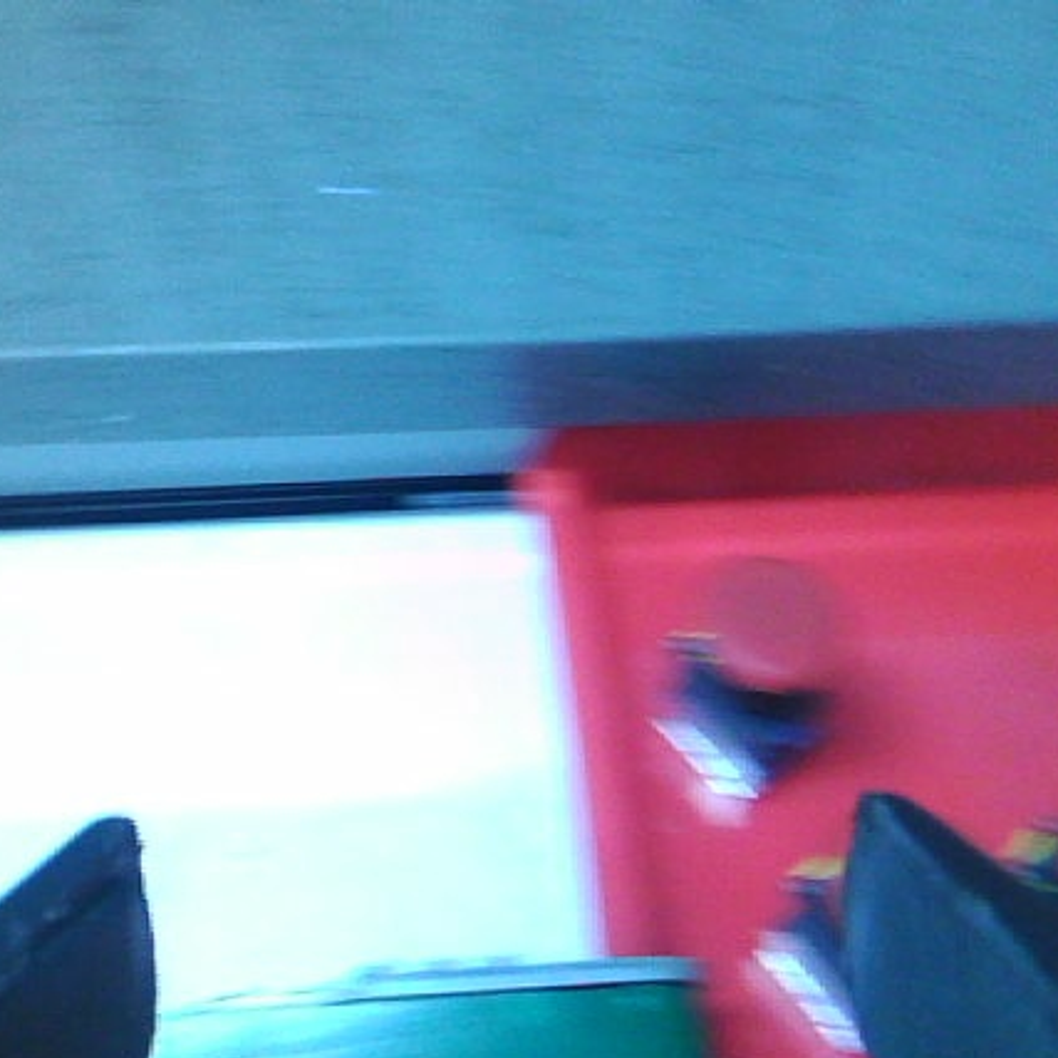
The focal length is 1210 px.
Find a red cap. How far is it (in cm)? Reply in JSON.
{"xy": [771, 613], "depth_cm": 31.3}
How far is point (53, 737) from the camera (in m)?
0.38
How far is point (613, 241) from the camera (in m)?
0.36
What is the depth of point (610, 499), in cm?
40.4
